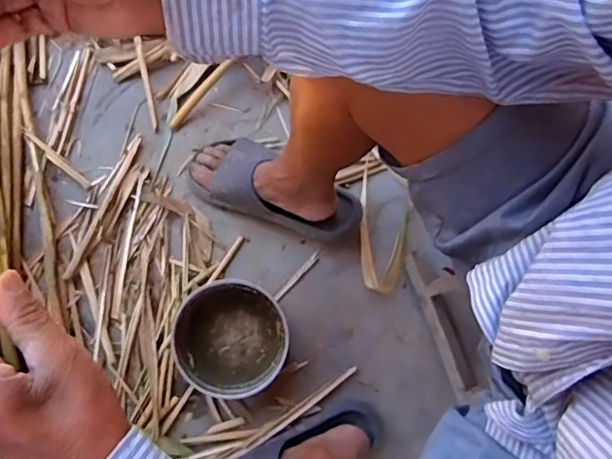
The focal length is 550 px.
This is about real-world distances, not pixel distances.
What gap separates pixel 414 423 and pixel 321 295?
23.8cm

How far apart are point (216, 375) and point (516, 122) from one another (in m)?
0.559

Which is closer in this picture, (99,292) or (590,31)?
(590,31)

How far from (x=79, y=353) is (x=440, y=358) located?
2.192 feet

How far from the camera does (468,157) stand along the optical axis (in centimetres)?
44.6

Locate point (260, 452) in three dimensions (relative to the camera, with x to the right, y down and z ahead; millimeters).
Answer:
(-67, 325, 803)

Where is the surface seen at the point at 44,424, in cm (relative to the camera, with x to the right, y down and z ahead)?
(-13.2, 9.9, 27.4)

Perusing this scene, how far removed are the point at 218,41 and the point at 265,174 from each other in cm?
42.8

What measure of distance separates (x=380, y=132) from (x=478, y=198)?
100 millimetres

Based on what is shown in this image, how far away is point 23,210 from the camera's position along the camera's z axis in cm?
82.3

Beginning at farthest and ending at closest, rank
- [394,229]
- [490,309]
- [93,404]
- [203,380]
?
[394,229]
[203,380]
[490,309]
[93,404]

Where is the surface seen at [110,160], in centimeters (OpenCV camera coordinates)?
(-31.4, -11.0, 87.4)

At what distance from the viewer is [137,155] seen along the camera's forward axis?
0.870 meters

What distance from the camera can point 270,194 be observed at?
782mm

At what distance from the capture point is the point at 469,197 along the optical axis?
47.8 centimetres

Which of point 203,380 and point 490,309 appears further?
point 203,380

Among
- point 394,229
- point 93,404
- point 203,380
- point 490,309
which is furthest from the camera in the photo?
point 394,229

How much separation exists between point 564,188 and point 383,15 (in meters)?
0.224

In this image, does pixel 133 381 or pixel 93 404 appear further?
pixel 133 381

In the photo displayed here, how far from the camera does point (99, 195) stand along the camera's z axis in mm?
843

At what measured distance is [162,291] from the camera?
829mm

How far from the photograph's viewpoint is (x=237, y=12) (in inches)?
12.51

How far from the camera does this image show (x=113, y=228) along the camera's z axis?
2.740 feet
